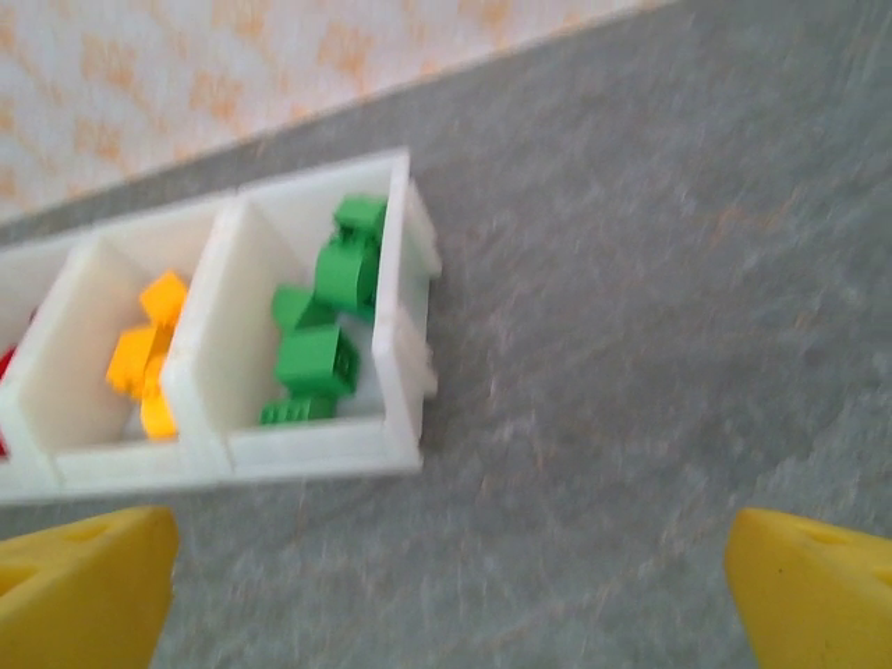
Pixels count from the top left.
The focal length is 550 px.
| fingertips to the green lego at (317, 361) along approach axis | 20.5 cm |
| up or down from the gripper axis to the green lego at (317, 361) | down |
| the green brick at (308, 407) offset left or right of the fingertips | 8.1 cm left |
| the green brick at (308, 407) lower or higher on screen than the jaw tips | higher |
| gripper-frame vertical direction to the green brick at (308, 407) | down |
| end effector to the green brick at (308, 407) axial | 18.8 cm |
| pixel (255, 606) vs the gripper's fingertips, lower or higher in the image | lower |
